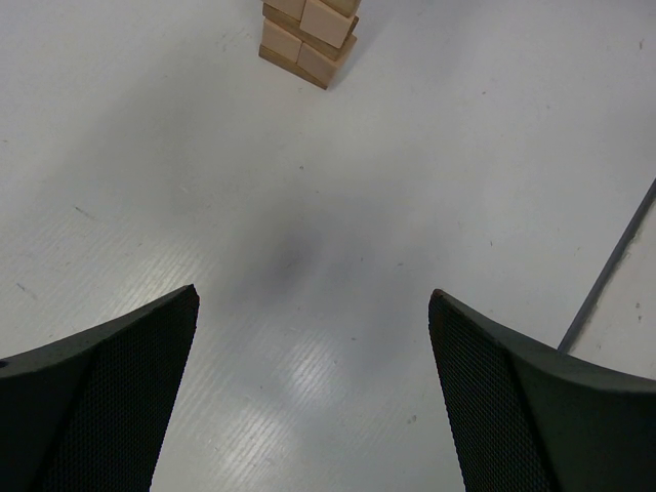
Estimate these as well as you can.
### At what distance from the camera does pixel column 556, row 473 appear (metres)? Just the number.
0.069

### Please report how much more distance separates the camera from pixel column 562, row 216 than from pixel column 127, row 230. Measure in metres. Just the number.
0.084

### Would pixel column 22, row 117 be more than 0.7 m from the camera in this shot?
Nope

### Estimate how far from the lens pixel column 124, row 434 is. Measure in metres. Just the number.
0.098

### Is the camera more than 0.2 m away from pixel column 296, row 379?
Yep

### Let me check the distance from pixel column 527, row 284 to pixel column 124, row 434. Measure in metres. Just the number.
0.349

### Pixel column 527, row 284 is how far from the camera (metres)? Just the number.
0.359

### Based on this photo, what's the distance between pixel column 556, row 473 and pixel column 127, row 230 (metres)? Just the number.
0.291

